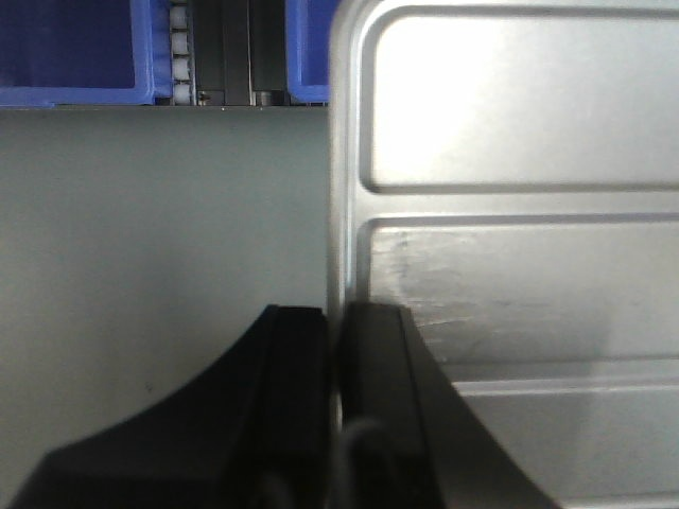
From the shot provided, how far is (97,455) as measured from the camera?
0.199 ft

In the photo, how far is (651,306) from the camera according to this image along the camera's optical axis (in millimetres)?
130

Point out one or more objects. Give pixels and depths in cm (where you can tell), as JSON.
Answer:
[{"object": "roller track", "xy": [180, 53]}, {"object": "tray", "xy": [509, 160], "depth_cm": 11.8}]

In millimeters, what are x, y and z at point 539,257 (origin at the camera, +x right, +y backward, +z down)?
(50, -124, 6)

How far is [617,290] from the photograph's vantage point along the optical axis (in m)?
0.13

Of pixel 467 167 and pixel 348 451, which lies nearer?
pixel 348 451

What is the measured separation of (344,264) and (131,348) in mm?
932

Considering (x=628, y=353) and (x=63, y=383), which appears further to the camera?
(x=63, y=383)

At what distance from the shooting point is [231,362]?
3.52 inches

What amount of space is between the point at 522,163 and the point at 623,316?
1.87 inches

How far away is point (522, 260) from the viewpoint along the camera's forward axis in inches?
4.87

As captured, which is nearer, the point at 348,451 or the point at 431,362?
the point at 348,451

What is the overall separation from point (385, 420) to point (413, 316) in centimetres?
5.4

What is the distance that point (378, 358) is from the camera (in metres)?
0.09

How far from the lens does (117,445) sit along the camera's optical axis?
6.3 cm

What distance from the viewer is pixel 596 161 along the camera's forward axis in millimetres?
119

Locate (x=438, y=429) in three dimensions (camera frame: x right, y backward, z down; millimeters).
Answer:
(15, -70, 27)

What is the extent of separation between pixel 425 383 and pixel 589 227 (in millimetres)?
65
